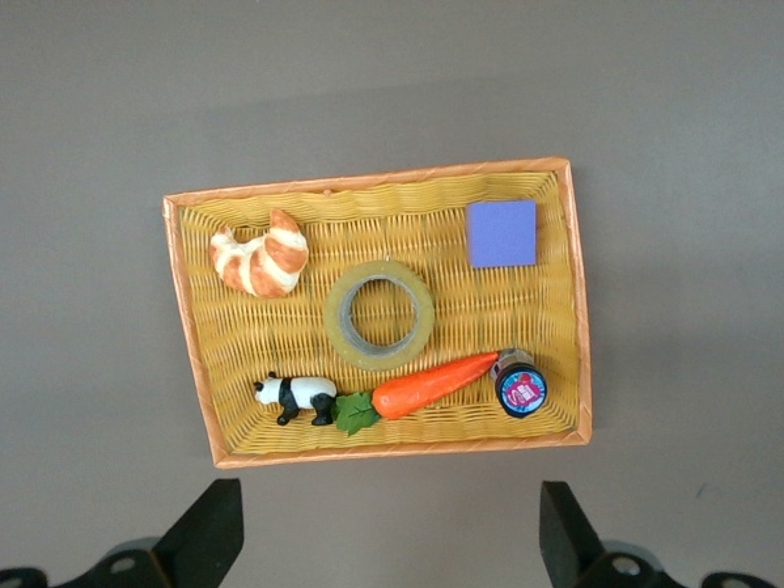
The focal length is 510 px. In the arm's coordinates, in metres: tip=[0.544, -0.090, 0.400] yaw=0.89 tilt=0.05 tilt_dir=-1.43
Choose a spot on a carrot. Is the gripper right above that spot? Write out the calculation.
Carrot: at (406, 393)
Going straight down, the gripper lands at: (425, 338)
Error right in the image ≈ -0.022 m
Error up in the image ≈ -0.060 m
Image right, in the arm's axes = (cos(yaw), sin(yaw)) = (cos(0.89), sin(0.89)) = (0.629, 0.777)
Image up, in the arm's axes = (-sin(yaw), cos(yaw)) = (-0.777, 0.629)
Move = error right · image right + error up · image up = -0.022 · (0.629, 0.777) + (-0.060) · (-0.777, 0.629) = (0.033, -0.055) m
Target = tip + move = (0.544, -0.090) + (0.033, -0.055) = (0.577, -0.145) m
Distance to move = √(0.033² + (-0.055)²) = 0.064 m
Lined up (within 0.02 m)? 0.064 ≥ 0.02, so no
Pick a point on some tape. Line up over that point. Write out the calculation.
Tape: at (356, 350)
Going straight down, the gripper lands at: (425, 338)
Error right in the image ≈ -0.071 m
Error up in the image ≈ -0.011 m
Image right, in the arm's axes = (cos(yaw), sin(yaw)) = (cos(0.89), sin(0.89)) = (0.629, 0.777)
Image up, in the arm's axes = (-sin(yaw), cos(yaw)) = (-0.777, 0.629)
Move = error right · image right + error up · image up = -0.071 · (0.629, 0.777) + (-0.011) · (-0.777, 0.629) = (-0.036, -0.062) m
Target = tip + move = (0.544, -0.090) + (-0.036, -0.062) = (0.508, -0.152) m
Distance to move = √((-0.036)² + (-0.062)²) = 0.072 m
Lined up already (within 0.02 m)? 0.072 ≥ 0.02, so no
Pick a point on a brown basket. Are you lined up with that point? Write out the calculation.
Brown basket: at (406, 216)
Going straight down, the gripper lands at: (425, 338)
Error right in the image ≈ -0.019 m
Error up in the image ≈ 0.125 m
Image right, in the arm's axes = (cos(yaw), sin(yaw)) = (cos(0.89), sin(0.89)) = (0.629, 0.777)
Image up, in the arm's axes = (-sin(yaw), cos(yaw)) = (-0.777, 0.629)
Move = error right · image right + error up · image up = -0.019 · (0.629, 0.777) + 0.125 · (-0.777, 0.629) = (-0.109, 0.064) m
Target = tip + move = (0.544, -0.090) + (-0.109, 0.064) = (0.435, -0.026) m
Distance to move = √((-0.109)² + 0.064²) = 0.126 m
Lined up (within 0.02 m)? 0.126 ≥ 0.02, so no
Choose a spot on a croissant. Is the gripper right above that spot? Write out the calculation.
Croissant: at (263, 267)
Going straight down, the gripper lands at: (425, 338)
Error right in the image ≈ -0.159 m
Error up in the image ≈ 0.074 m
Image right, in the arm's axes = (cos(yaw), sin(yaw)) = (cos(0.89), sin(0.89)) = (0.629, 0.777)
Image up, in the arm's axes = (-sin(yaw), cos(yaw)) = (-0.777, 0.629)
Move = error right · image right + error up · image up = -0.159 · (0.629, 0.777) + 0.074 · (-0.777, 0.629) = (-0.158, -0.077) m
Target = tip + move = (0.544, -0.090) + (-0.158, -0.077) = (0.386, -0.167) m
Distance to move = √((-0.158)² + (-0.077)²) = 0.176 m
Lined up (within 0.02 m)? 0.176 ≥ 0.02, so no
